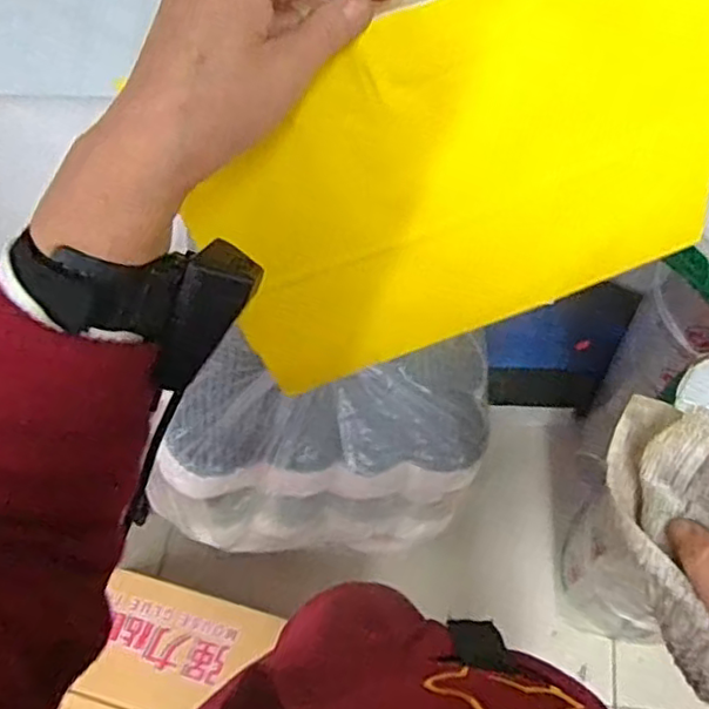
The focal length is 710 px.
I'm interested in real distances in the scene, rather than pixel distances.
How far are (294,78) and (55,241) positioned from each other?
0.118 m

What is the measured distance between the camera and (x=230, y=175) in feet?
1.235

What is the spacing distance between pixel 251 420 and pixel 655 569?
1.917 ft

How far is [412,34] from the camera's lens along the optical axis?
0.323 m

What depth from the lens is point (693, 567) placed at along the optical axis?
0.334 m

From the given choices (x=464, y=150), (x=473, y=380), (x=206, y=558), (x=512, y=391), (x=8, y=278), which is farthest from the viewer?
(x=206, y=558)

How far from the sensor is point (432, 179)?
396 mm

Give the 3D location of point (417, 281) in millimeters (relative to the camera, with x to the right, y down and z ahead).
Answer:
(41, -49, 460)

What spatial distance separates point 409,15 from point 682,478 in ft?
0.840

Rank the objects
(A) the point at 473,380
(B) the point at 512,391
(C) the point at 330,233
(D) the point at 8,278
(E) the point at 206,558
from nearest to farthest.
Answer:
(D) the point at 8,278 < (C) the point at 330,233 < (A) the point at 473,380 < (B) the point at 512,391 < (E) the point at 206,558

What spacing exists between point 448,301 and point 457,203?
0.086 meters

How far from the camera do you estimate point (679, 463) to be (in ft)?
1.105

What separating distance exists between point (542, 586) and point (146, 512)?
70.9cm

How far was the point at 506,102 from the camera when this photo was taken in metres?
0.368

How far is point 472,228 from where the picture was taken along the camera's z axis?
43.1cm

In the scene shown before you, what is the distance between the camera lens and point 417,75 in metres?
0.342

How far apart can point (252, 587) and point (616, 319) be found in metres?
0.824

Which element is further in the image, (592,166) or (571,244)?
(571,244)

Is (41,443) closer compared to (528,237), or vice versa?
(41,443)

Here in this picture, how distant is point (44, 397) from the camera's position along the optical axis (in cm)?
30.6

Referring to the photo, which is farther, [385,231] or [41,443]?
[385,231]

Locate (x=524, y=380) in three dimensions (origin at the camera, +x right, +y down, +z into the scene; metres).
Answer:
(0.291, 0.043, 1.210)

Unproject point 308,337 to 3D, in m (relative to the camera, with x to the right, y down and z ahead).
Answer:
(-0.030, -0.013, 0.490)
